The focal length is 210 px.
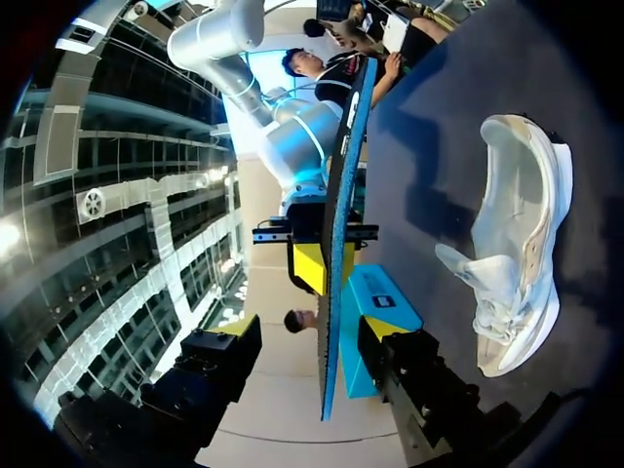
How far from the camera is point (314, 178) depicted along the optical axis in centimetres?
35.5

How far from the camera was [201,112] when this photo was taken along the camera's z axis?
15.483 ft

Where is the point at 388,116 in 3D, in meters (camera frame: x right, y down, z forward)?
(0.277, -0.434, 0.602)

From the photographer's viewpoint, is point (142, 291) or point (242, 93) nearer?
point (242, 93)

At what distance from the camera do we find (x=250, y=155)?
6.644 feet

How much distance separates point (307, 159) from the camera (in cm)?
33.5

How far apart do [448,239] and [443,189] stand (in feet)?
0.336

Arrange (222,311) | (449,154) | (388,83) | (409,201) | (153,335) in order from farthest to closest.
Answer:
1. (222,311)
2. (153,335)
3. (388,83)
4. (409,201)
5. (449,154)

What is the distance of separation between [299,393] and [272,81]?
2.697 metres

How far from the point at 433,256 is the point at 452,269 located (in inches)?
12.10

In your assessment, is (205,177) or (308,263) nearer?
(308,263)

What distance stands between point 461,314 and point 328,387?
0.316 m

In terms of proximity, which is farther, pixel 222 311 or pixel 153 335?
pixel 222 311

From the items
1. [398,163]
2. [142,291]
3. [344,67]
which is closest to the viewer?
[398,163]

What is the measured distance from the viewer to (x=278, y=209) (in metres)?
2.429

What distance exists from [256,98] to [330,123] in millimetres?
306

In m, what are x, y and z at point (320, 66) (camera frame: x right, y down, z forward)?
(0.064, -1.124, 1.001)

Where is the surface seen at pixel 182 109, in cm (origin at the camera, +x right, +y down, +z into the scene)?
(-345.2, -349.0, 396.9)

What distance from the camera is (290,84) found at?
1374 mm

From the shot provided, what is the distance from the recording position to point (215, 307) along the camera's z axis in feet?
21.085

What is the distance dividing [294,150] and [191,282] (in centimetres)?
638.2

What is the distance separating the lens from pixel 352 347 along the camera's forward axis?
69.5cm

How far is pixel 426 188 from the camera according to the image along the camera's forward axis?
41.7 cm
